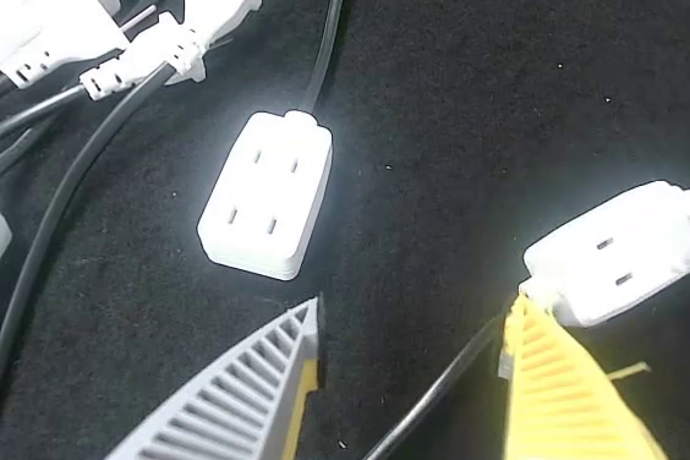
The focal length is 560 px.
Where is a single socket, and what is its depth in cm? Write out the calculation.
Pixel: (624, 253)
Edges: (600, 205), (650, 296)
Apparent span = sqrt((650 - 600)^2 + (296 - 205)^2) = 104 px
Real span: about 3.0 cm
Depth = focal length * real span / apparent span = 560 * 3.0 / 104 = 16.2 cm
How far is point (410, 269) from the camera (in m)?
0.180
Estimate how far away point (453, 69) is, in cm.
21.6
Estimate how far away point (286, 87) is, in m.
0.204
